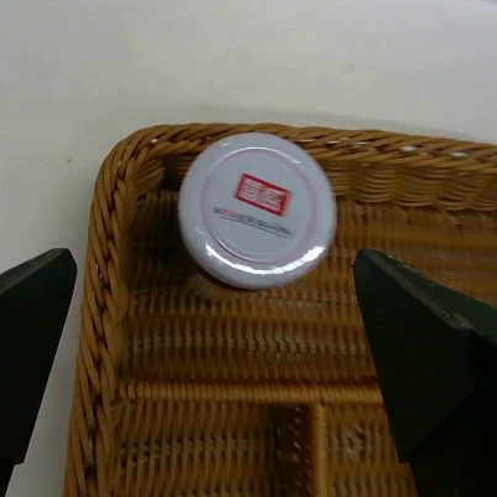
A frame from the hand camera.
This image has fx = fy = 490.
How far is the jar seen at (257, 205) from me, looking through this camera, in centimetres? It's about 18.7 cm away.
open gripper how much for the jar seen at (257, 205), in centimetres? 6.2 cm
